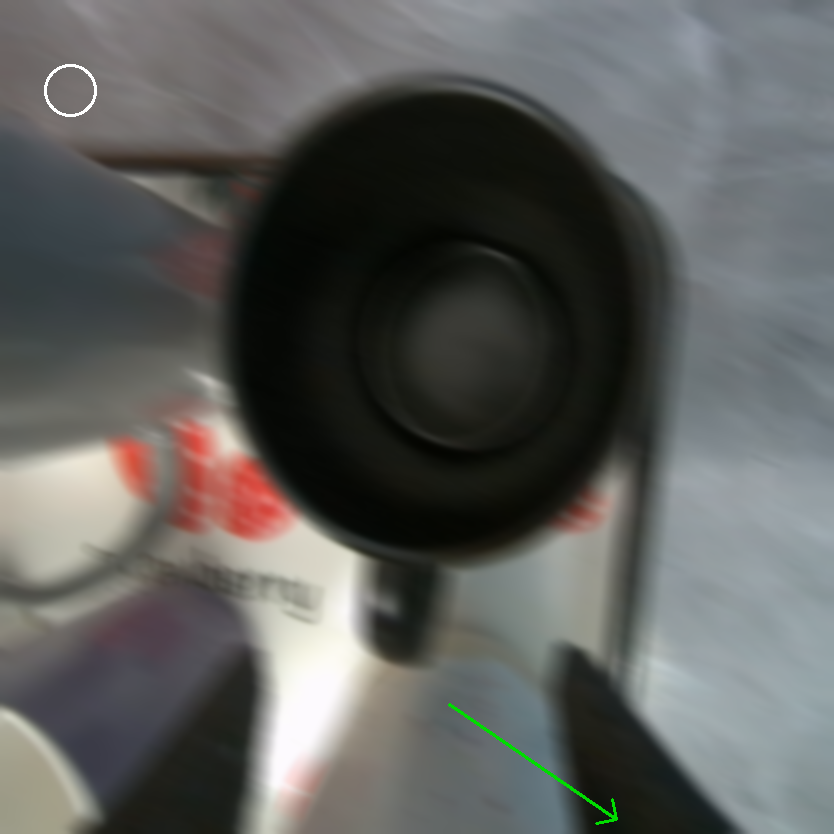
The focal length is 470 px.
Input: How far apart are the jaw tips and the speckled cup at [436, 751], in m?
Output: ~0.037 metres
